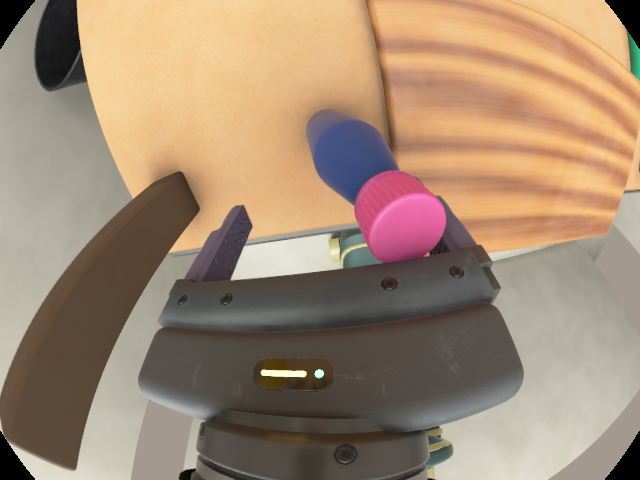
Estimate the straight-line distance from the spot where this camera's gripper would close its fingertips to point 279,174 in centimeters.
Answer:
9.9

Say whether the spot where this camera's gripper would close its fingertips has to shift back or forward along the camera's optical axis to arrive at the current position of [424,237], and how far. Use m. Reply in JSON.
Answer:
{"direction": "back", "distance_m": 0.088}

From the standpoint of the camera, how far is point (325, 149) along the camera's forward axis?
0.10 meters

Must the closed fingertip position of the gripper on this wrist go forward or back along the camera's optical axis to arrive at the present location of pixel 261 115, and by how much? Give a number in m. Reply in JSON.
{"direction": "forward", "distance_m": 0.038}

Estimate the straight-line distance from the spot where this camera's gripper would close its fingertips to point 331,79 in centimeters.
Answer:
12.0

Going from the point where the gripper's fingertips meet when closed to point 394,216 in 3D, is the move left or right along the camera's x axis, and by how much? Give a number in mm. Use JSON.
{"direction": "right", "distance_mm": 18}

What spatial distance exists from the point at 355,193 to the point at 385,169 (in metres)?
0.01

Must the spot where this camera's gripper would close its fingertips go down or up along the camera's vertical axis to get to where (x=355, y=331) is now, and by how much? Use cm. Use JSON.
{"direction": "down", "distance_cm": 4.8}

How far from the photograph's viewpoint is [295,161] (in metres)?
0.22

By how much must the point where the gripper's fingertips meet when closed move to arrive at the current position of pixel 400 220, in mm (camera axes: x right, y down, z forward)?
(20, 21, -93)

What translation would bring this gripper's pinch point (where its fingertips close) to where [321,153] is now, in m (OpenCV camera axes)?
(-0.001, -0.017, -0.044)

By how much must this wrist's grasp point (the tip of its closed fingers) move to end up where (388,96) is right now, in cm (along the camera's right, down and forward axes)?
(5.8, -9.9, 1.1)

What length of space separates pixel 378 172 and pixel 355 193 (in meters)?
0.01

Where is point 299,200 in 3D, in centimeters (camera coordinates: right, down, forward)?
(-2.3, -4.4, 24.7)

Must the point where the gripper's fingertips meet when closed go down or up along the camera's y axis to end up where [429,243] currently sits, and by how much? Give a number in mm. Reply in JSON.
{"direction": "down", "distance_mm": 27}

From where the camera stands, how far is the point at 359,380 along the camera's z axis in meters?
0.04

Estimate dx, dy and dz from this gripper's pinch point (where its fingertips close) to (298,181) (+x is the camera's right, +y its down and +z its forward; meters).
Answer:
(-0.025, -0.036, 0.082)

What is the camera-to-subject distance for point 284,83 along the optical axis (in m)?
0.17

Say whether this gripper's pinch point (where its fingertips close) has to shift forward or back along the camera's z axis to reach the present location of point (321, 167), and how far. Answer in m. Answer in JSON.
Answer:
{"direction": "back", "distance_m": 0.041}

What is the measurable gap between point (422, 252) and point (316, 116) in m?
0.15
